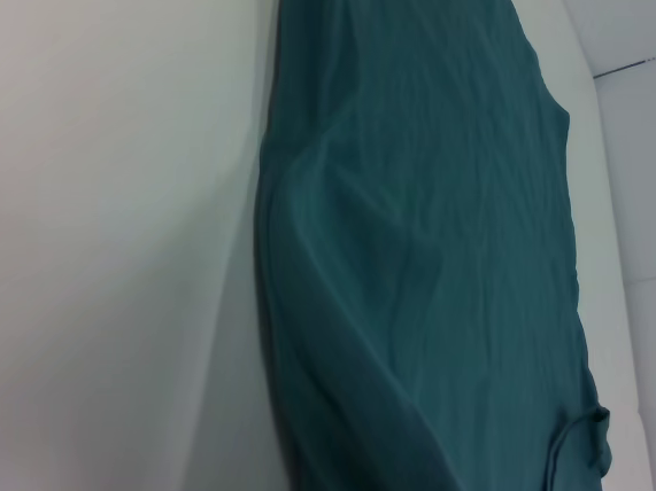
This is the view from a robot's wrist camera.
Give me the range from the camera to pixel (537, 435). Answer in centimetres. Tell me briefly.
Maybe 48.8 cm.
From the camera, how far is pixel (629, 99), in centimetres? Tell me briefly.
Looks like 114.7 cm.
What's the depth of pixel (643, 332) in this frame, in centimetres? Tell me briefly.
96.3 cm, roughly.
